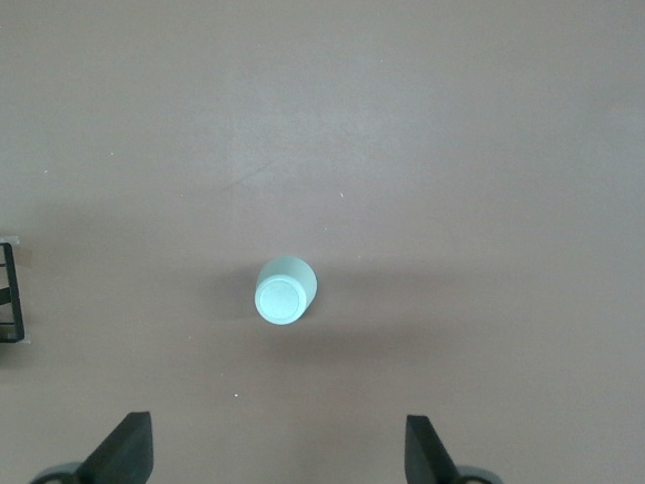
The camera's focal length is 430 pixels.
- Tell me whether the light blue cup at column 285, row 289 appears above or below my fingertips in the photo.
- above
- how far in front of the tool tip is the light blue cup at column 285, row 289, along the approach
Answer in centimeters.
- 30.4 centimeters
